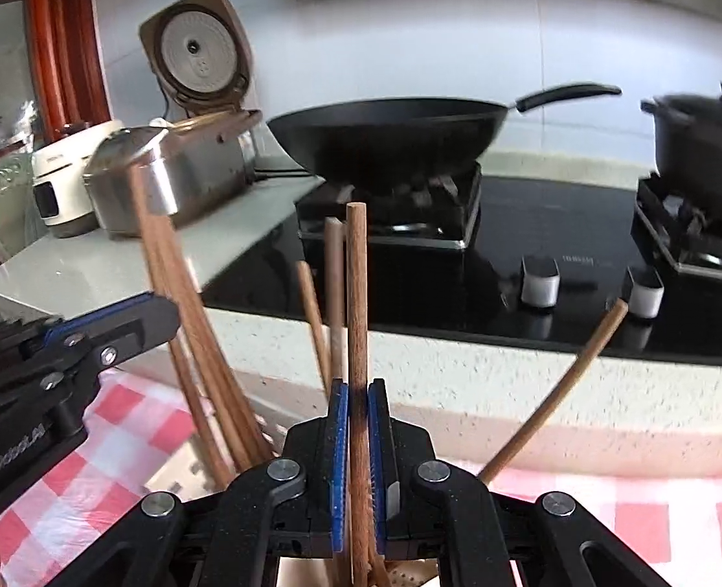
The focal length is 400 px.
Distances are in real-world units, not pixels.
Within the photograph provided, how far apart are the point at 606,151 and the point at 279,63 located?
694 mm

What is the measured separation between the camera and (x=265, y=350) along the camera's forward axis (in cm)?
33.6

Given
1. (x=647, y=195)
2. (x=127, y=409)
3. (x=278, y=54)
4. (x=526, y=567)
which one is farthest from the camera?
(x=278, y=54)

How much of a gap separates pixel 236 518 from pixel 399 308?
304mm

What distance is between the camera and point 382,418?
0.333 feet

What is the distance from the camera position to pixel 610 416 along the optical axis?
0.749 feet

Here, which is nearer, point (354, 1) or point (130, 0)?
point (354, 1)

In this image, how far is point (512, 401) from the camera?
0.257m

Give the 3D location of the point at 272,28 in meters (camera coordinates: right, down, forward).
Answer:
(-0.188, -0.569, 0.707)

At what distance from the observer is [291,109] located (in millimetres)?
805

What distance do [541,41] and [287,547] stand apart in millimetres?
785

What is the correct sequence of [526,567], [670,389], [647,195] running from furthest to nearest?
1. [647,195]
2. [670,389]
3. [526,567]

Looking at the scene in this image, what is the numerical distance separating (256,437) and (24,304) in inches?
22.64

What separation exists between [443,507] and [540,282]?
0.278 meters

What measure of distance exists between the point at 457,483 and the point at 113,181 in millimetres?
674

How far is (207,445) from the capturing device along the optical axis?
19.2 centimetres

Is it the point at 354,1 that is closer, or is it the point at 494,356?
the point at 494,356

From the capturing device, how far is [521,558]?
0.213 feet

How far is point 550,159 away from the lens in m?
0.668

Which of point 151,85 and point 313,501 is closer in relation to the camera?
point 313,501

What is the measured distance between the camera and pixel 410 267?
1.378 ft

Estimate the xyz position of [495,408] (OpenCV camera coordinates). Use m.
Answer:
(0.091, 0.078, 0.254)

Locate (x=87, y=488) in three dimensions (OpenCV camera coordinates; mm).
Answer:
(-286, 204, 309)
